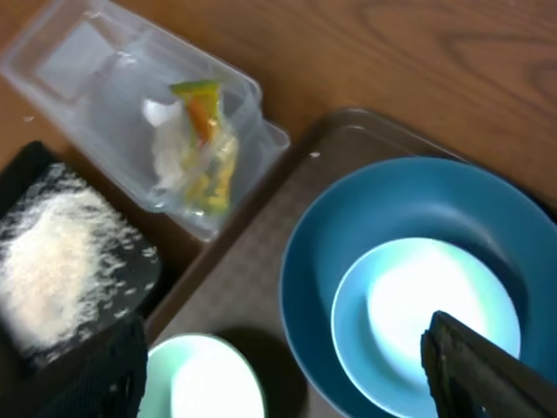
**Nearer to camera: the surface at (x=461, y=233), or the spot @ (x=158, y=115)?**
the surface at (x=461, y=233)

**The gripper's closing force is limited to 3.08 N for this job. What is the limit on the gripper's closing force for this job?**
The gripper's closing force is limited to 3.08 N.

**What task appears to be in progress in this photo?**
Handling bowls on a tray

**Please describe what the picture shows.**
A dark gripper reaches over a brown tray holding a large blue bowl with a pale blue bowl inside it and another pale round dish, beside a clear plastic container with a yellow packet and a dark surface covered with white material, all on a wooden table.

